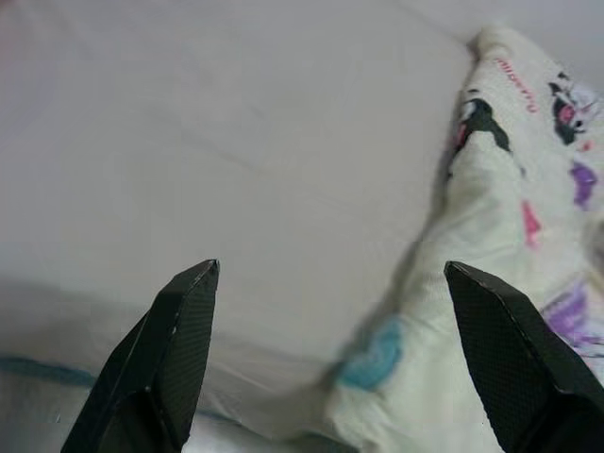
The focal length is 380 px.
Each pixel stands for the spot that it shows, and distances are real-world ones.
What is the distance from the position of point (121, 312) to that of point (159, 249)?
0.207 ft

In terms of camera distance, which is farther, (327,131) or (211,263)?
(327,131)

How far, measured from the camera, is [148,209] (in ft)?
1.126

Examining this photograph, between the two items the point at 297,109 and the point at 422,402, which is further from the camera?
the point at 297,109

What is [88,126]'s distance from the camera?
0.361 m

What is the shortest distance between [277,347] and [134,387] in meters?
0.297

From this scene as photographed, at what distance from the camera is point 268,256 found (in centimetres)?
36.6

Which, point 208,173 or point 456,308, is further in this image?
point 208,173

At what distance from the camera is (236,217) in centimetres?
37.3

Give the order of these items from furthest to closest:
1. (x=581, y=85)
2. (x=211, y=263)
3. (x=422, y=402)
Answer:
(x=581, y=85)
(x=422, y=402)
(x=211, y=263)

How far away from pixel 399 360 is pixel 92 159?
338mm

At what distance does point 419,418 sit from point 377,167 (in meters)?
0.295

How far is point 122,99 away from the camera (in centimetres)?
39.0

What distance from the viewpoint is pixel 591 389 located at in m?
0.063

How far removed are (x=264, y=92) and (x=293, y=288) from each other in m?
0.264

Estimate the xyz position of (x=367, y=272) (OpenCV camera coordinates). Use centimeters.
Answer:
(6.7, 6.0, 39.8)

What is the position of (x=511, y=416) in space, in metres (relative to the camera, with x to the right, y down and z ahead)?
(0.043, 0.042, 0.076)

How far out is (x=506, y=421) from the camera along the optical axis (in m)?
0.077

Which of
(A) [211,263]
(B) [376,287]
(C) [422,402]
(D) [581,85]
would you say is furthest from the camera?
(D) [581,85]

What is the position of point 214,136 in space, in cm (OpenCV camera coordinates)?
(-10.3, -9.1, 41.2)

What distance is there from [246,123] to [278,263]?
0.591 feet

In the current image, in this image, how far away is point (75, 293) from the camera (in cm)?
30.5

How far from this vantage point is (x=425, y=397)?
0.307 meters
